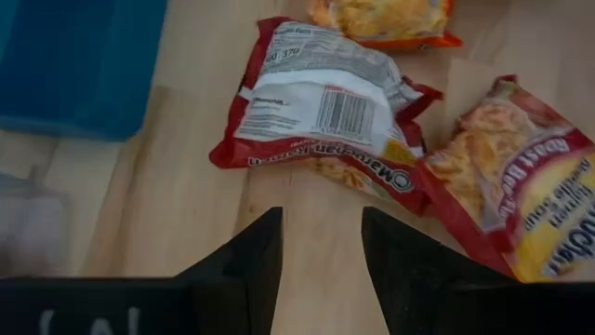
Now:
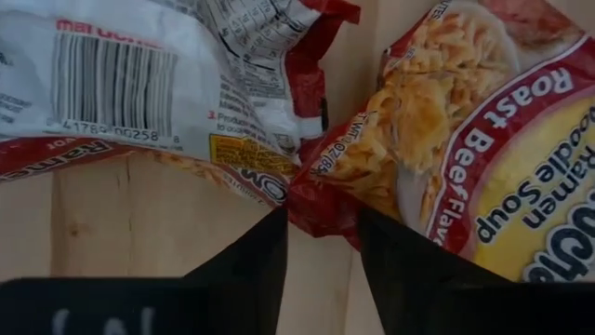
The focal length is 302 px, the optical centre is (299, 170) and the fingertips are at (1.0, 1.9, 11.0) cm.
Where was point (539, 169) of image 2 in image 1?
[555, 191]
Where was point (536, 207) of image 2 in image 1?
[556, 214]
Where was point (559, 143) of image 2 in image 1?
[565, 178]
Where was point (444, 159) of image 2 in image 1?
[499, 178]
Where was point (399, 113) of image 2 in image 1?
[476, 144]
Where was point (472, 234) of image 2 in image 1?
[521, 224]
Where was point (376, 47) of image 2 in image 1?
[446, 118]
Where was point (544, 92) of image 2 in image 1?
[552, 149]
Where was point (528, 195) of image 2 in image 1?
[550, 206]
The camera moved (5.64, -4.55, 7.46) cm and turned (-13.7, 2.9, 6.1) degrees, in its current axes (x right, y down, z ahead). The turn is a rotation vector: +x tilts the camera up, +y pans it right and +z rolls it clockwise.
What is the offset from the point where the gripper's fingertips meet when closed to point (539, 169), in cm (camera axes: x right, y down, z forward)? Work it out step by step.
Match in image 1: (555, 191)
Lens distortion: small
Without the rotation = (555, 191) rotated by (13.7, -2.9, -6.1) degrees = (532, 93)
Disparity in y = 93 − 169 = -76 px
Pixels from centre = 93 − 170 = -77 px
Depth = (focal length × move down − pixels from centre × move ahead) ÷ disparity = (302 × (-4.55) − (-77) × 7.46) ÷ (-76) = (-1374.1 − (-574.42)) ÷ (-76) = -799.68 ÷ (-76) = 10.5 cm
Right of the camera ≈ 8.5 cm
Down from the camera ≈ 0.0 cm
Offset = (right, down, depth) − fingertips = (8.5, 0.0, 10.5) − (1.0, 1.9, 11.0) = (7.5, -1.9, -0.5) cm
Is that point where the fingertips would close? no
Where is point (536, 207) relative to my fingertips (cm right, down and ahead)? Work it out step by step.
Match in image 1: (556, 214)
Lens distortion: small
Without the rotation = (556, 214) rotated by (13.7, -2.9, -6.1) degrees = (531, 115)
Disparity in y = 115 − 207 = -92 px
Pixels from centre = 115 − 170 = -55 px
Depth = (focal length × move down − pixels from centre × move ahead) ÷ disparity = (302 × (-4.55) − (-55) × 7.46) ÷ (-92) = (-1374.1 − (-410.3)) ÷ (-92) = -963.8 ÷ (-92) = 10.5 cm
Right of the camera = (x − centre x) × depth ÷ focal length = (536 − 299) × 10.5 ÷ 302 = 8.2 cm
Down from the camera = (y − centre y) × depth ÷ focal length = (207 − 170) × 10.5 ÷ 302 = 1.3 cm
Offset = (right, down, depth) − fingertips = (8.2, 1.3, 10.5) − (1.0, 1.9, 11.0) = (7.2, -0.6, -0.5) cm
Is that point where the fingertips would close? no
